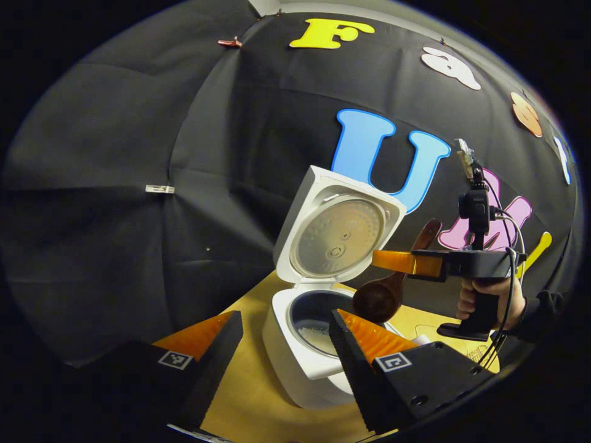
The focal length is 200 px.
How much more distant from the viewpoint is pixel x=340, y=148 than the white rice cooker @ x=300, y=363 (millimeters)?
315 mm.
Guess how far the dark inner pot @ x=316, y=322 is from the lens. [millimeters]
402 mm.
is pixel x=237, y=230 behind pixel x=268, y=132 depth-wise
Yes.
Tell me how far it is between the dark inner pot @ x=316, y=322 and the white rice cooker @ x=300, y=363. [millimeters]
217 mm.
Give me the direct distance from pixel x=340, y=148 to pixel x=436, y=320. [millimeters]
849 mm.
